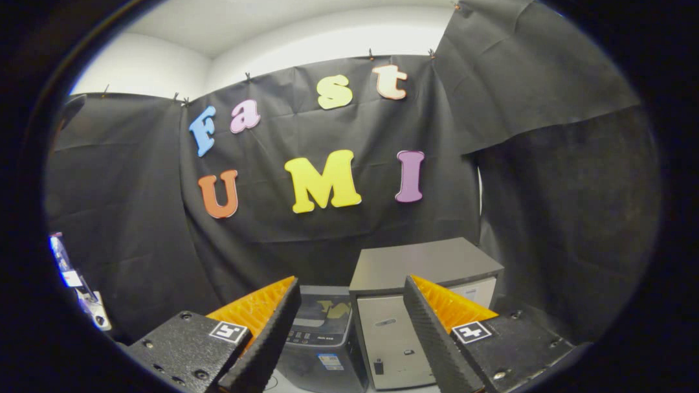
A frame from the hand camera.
Point x=362, y=332 and the silver cabinet near x=391, y=339 sit about 71 mm from each other.
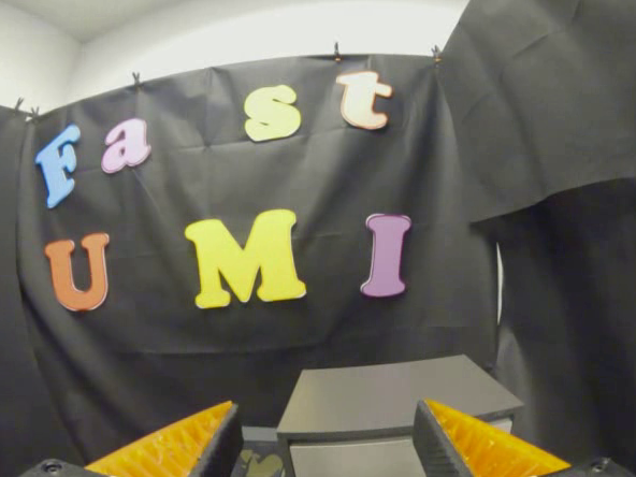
Point x=347, y=346 and point x=516, y=117 sit about 848 mm from each other.
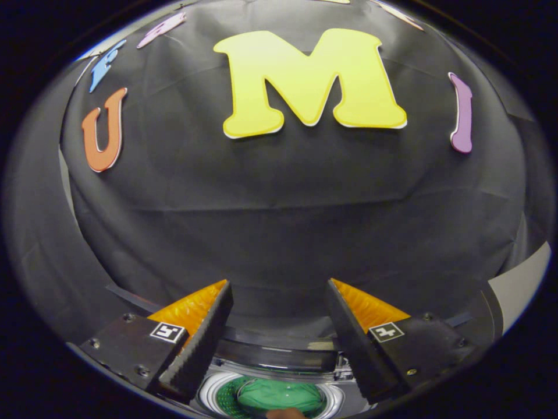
Point x=292, y=151 and the black cloth wall near x=288, y=221 sit about 164 mm from each other.
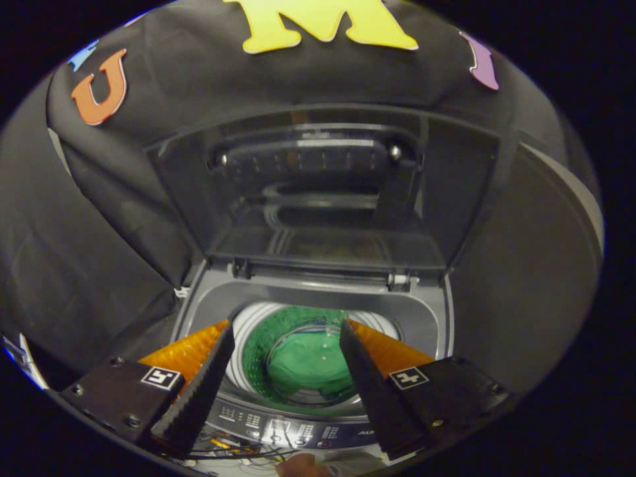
The washer near x=424, y=317 and point x=129, y=339 sit about 751 mm from each other.
